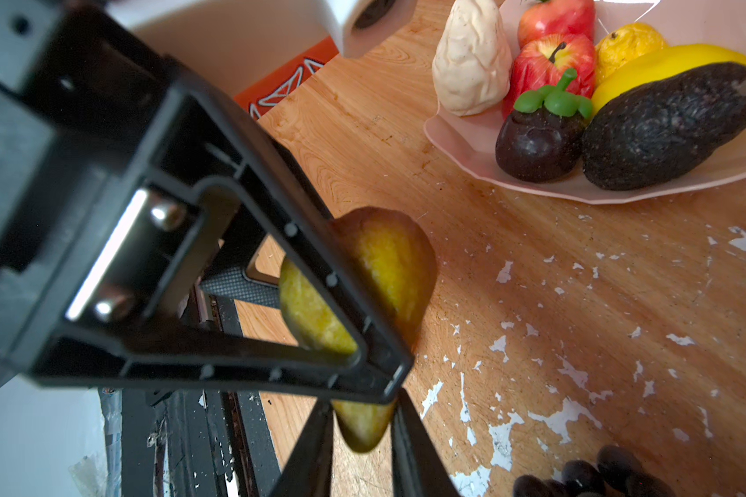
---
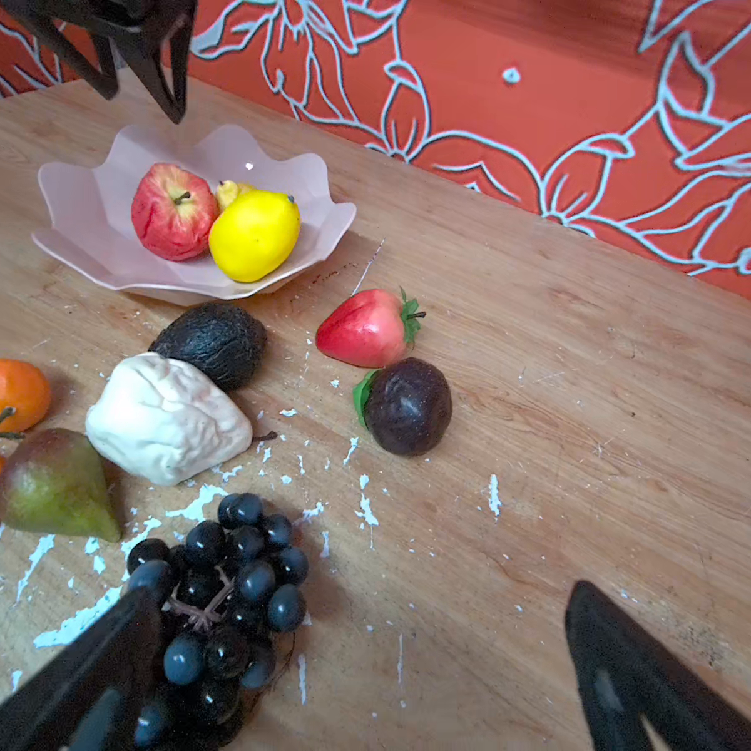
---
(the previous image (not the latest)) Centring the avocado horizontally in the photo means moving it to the left.
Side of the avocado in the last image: left.
